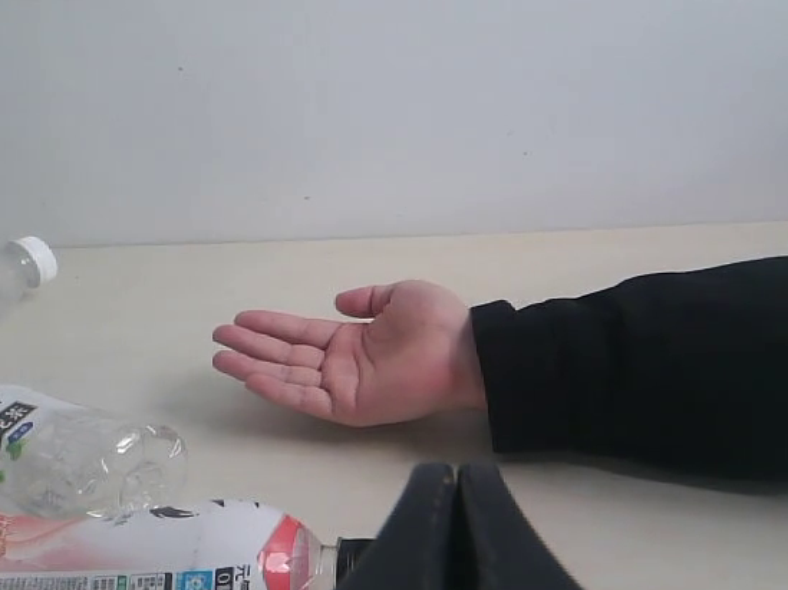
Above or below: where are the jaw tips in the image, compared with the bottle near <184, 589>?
above

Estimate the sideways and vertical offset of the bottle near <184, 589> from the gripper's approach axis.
9.3 cm to the left; 10.1 cm down

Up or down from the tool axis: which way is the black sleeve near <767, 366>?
down

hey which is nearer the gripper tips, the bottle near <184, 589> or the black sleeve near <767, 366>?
the bottle

